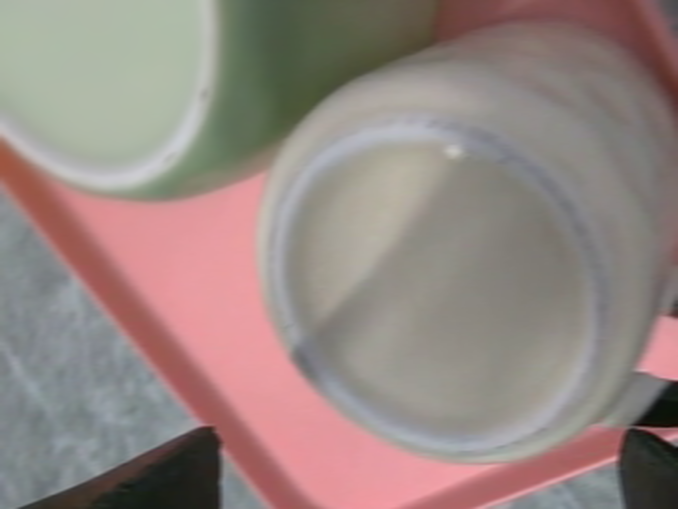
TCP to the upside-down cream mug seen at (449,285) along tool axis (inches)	0.4
